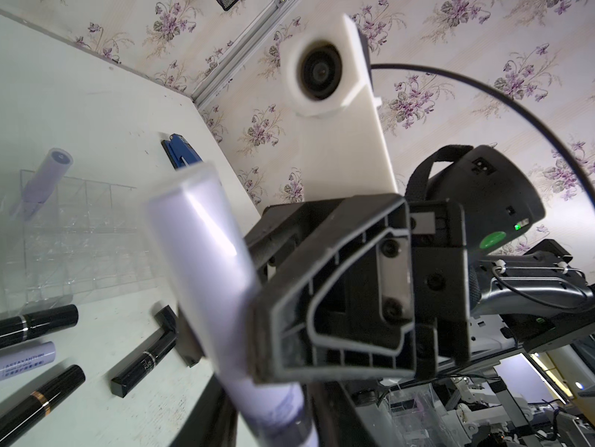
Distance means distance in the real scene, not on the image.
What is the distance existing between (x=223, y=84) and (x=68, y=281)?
728mm

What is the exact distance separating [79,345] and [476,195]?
1.154 feet

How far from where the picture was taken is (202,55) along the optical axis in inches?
27.25

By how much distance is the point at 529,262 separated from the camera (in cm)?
30.2

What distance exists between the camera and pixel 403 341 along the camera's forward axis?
3.83 inches

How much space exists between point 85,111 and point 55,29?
203 mm

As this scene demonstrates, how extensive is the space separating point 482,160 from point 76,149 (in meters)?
0.456

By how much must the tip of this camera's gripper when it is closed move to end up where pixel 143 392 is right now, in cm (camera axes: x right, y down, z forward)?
(-15.5, 11.8, 15.8)

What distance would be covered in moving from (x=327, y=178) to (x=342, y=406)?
0.290 ft

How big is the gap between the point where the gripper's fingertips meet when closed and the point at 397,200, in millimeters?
73

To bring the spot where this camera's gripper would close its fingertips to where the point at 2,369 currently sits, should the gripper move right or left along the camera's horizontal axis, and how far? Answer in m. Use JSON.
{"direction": "left", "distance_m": 0.212}

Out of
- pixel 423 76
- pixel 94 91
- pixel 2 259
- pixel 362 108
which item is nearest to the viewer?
pixel 362 108

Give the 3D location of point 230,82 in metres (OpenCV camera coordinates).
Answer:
(-0.221, -0.428, 0.789)

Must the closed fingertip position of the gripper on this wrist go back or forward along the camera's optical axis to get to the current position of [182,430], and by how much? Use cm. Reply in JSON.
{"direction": "back", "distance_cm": 3.6}

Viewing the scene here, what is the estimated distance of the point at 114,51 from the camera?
517mm

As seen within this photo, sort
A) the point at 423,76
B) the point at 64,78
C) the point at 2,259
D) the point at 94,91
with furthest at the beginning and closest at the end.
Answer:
the point at 423,76, the point at 94,91, the point at 64,78, the point at 2,259

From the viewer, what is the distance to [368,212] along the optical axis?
88 mm

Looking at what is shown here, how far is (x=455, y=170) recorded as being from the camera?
0.580ft

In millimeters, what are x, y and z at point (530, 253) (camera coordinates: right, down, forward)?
(302, 36, 356)

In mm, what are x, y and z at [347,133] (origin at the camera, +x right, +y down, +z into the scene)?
(23, -40, 122)

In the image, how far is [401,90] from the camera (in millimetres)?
694

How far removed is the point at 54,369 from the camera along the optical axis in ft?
0.668

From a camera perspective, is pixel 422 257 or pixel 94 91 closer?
pixel 422 257

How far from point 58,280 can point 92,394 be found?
0.110 meters

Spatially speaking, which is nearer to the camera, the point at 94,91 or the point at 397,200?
the point at 397,200

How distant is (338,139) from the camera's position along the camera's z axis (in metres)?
0.123
